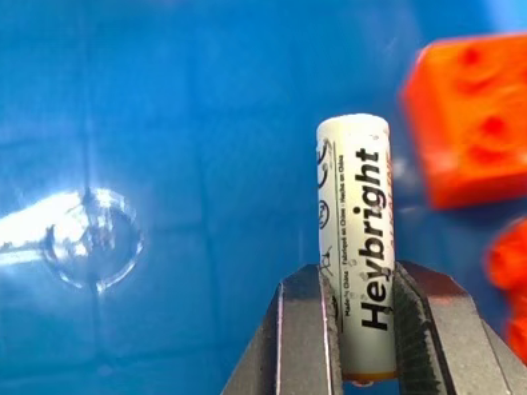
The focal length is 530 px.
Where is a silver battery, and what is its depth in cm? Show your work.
Position in the image: (354, 250)
Endpoints: (353, 115), (361, 382)
Span in the image = √((361 − 353)² + (382 − 115)²) = 267 px
Real span ≈ 5.0 cm
Depth = focal length × real span / span in the image = 530 × 5.0 / 267 = 9.9 cm
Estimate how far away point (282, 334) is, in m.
0.075
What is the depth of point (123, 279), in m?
0.117
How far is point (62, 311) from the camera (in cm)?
11.4
